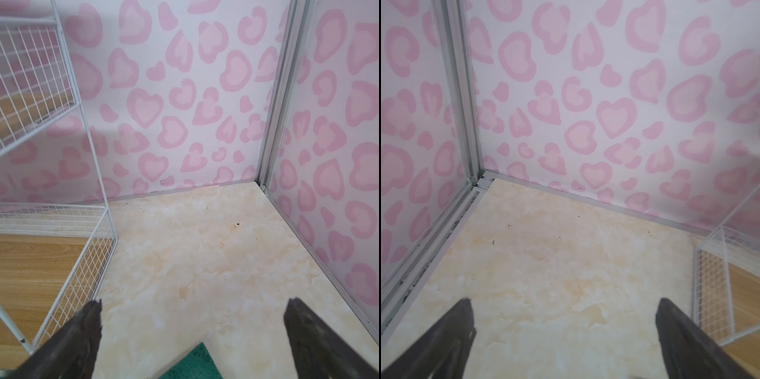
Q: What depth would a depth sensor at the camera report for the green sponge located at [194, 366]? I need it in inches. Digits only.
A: 9.6
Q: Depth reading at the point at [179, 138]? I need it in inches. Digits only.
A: 19.5
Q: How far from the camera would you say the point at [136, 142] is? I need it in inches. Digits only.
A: 18.9
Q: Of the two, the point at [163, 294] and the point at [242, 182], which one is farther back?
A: point at [242, 182]
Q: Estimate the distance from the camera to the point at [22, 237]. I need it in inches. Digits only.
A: 16.0
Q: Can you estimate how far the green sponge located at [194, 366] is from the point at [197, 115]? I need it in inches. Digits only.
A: 16.4
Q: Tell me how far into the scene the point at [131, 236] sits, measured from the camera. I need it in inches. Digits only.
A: 16.5
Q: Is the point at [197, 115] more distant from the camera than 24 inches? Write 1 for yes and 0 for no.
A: 0
